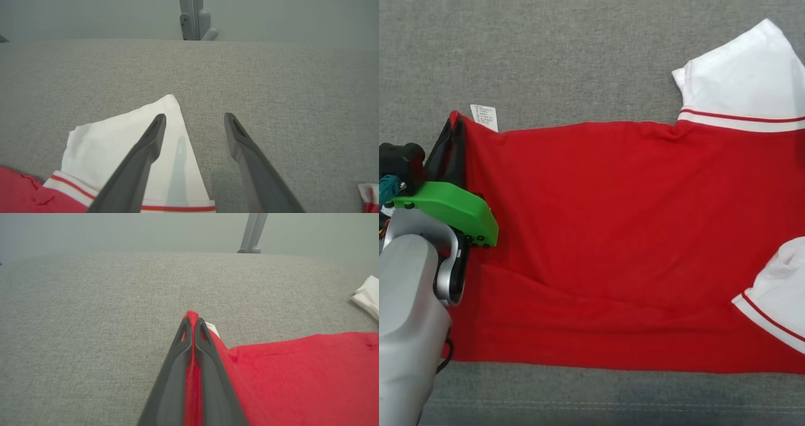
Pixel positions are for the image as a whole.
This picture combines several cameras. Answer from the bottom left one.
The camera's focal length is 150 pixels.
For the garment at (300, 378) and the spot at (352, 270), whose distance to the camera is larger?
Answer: the spot at (352, 270)
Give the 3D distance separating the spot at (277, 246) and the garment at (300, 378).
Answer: 0.63 metres
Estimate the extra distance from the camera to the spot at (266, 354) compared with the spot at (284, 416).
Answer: 0.03 metres
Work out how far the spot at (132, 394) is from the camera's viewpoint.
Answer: 0.11 metres
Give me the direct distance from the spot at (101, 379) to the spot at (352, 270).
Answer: 0.40 metres
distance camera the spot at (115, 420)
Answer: 0.10 metres
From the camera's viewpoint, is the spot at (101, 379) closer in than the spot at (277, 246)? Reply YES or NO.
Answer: YES
